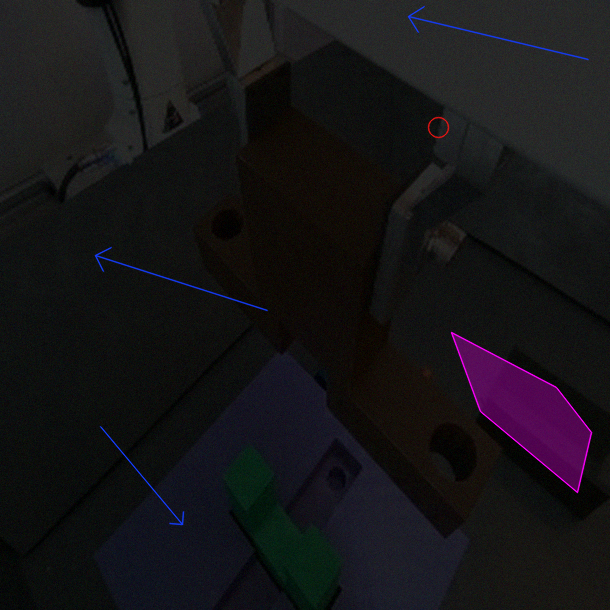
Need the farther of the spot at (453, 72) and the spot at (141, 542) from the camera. the spot at (141, 542)
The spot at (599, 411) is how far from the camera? 40.2 centimeters
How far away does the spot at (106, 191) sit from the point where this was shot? 40.4 centimeters
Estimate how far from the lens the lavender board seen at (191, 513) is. 33.3 centimeters
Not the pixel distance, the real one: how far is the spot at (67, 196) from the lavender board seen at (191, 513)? 46.6 centimeters
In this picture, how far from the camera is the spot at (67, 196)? 59.3 centimeters
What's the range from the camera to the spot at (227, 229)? 25.3 centimeters
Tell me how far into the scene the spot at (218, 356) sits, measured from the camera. 47.7 centimeters
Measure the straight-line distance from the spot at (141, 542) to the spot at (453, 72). 35.3 centimeters
